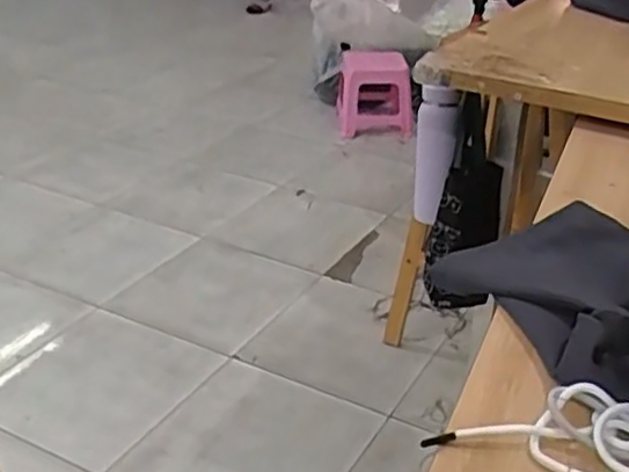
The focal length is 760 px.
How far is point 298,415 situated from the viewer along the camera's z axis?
5.387 feet

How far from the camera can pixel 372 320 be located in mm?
1959

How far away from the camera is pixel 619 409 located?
19.29 inches

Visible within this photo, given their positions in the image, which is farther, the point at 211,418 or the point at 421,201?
the point at 211,418

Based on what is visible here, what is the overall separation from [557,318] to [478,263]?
104mm

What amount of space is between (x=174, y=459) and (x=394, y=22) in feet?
6.157

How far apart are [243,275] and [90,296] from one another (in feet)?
1.308

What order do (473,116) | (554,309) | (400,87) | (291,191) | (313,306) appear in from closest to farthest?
(554,309), (473,116), (313,306), (291,191), (400,87)

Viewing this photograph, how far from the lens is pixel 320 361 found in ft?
5.738

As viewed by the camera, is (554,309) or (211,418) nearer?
(554,309)

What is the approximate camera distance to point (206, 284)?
1.964m

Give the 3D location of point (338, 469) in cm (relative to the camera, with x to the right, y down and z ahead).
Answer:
(4.9, 45.9, 150.6)

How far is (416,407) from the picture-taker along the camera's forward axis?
1.610 m

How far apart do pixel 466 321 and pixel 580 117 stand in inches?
37.17

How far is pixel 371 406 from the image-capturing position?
1636mm

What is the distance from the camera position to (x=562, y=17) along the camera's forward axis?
1405 mm

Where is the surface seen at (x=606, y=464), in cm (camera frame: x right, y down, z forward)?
(18.5, 14.5, 46.8)

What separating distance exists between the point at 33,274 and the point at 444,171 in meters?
1.310

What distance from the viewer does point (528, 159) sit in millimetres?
1489

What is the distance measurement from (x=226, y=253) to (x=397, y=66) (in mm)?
1146

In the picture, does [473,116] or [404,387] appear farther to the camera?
[404,387]

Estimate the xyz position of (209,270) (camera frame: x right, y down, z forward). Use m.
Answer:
(-0.270, 0.090, 2.014)

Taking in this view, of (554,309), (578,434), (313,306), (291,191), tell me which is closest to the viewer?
(578,434)
